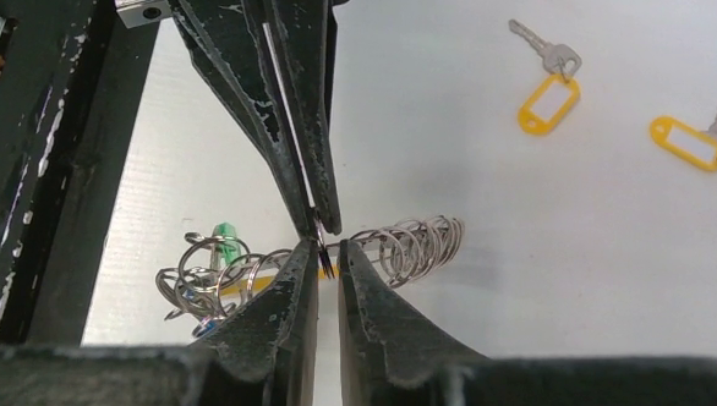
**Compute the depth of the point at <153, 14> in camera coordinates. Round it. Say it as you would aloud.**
Seventeen centimetres.

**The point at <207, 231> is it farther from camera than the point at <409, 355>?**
Yes.

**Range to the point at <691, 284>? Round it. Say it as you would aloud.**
Thirty-one centimetres.

